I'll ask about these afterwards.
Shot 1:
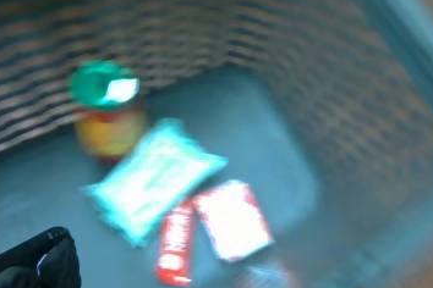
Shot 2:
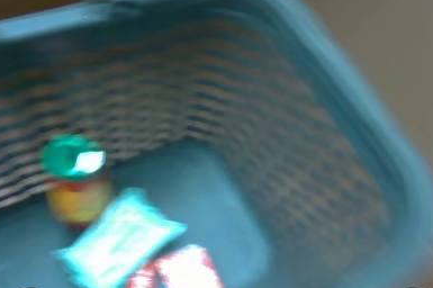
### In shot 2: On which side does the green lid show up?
left

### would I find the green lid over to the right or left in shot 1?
left

